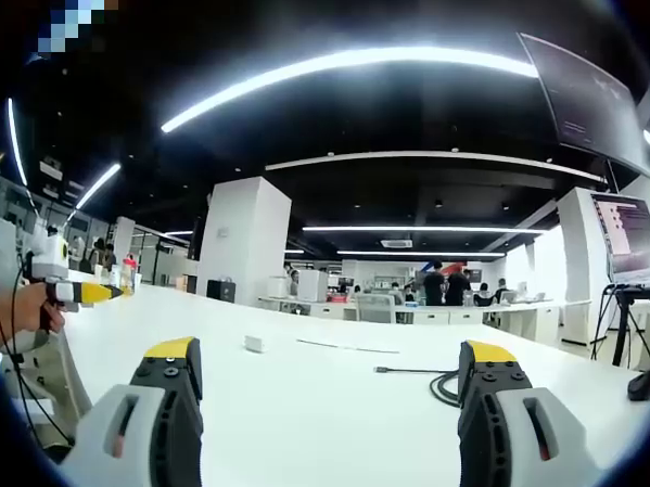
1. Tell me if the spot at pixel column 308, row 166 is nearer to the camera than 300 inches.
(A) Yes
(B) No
A
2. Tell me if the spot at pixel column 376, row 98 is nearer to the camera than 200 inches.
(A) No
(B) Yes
B
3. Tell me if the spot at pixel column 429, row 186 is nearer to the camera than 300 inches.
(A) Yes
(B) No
A
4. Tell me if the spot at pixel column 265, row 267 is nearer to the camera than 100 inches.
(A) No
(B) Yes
A
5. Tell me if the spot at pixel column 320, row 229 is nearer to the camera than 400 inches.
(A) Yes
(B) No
A
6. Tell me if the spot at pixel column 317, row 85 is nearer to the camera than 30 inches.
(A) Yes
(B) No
B
